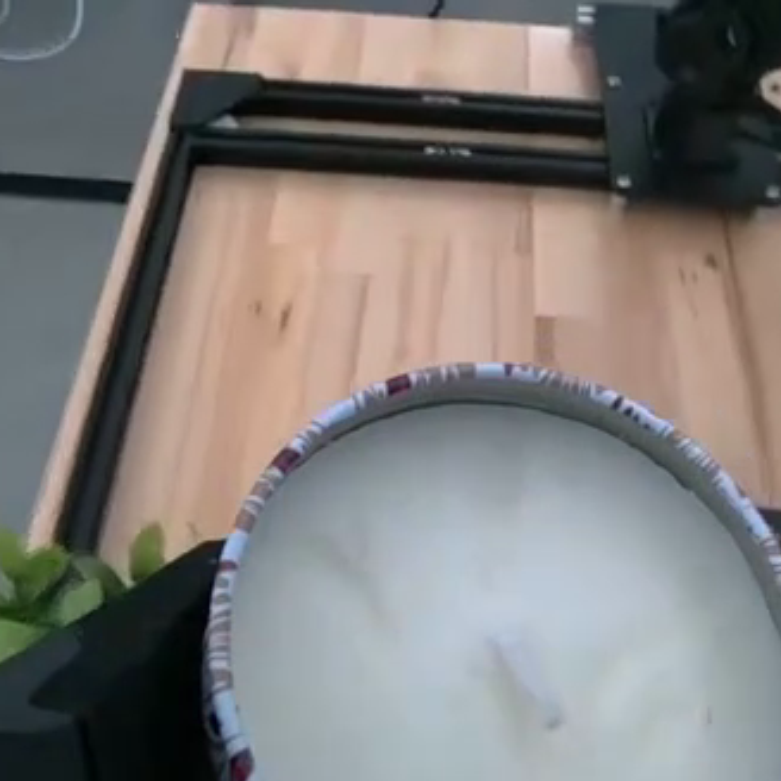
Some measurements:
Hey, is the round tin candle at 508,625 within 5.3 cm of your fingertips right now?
Yes
